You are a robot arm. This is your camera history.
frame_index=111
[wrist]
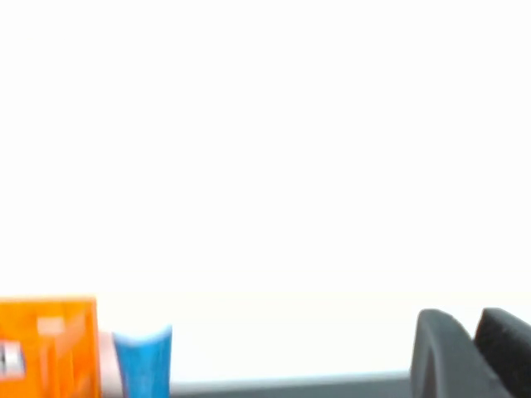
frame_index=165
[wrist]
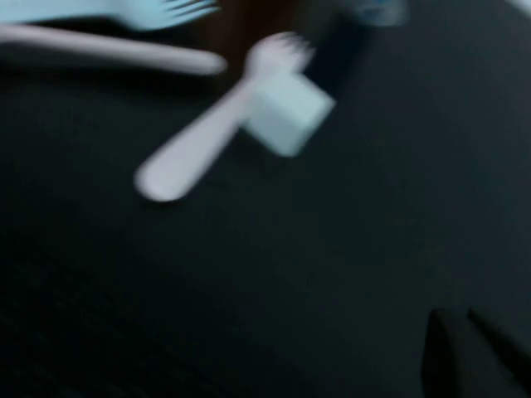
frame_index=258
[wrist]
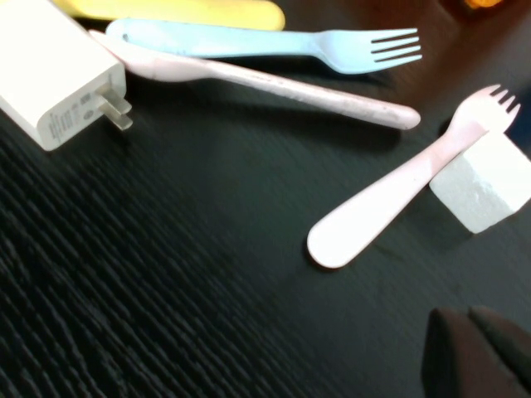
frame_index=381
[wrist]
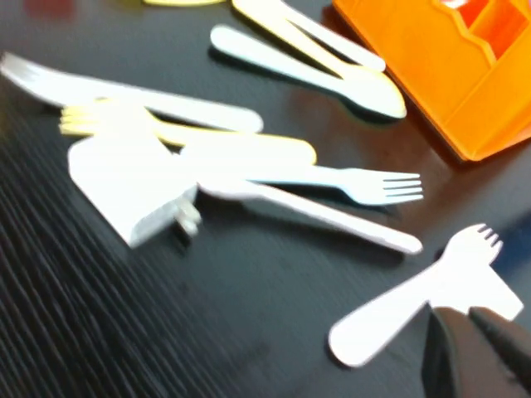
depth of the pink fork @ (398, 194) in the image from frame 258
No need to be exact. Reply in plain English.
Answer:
That's 24 centimetres.
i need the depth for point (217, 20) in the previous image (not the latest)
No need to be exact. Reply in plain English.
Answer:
Point (217, 20) in the previous image (not the latest) sits about 26 centimetres away.
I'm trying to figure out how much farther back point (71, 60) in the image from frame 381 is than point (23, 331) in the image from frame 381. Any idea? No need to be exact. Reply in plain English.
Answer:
Point (71, 60) in the image from frame 381 is 9 centimetres farther back.
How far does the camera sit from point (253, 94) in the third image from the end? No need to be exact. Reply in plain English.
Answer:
28 centimetres.
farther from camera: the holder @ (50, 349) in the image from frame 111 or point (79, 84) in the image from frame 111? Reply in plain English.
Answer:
Point (79, 84) in the image from frame 111 is further away.
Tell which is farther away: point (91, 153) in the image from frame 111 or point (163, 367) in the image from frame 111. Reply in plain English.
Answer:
Point (91, 153) in the image from frame 111 sits farther back.
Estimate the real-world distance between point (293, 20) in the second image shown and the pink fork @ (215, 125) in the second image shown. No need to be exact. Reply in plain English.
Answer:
Approximately 12 centimetres.
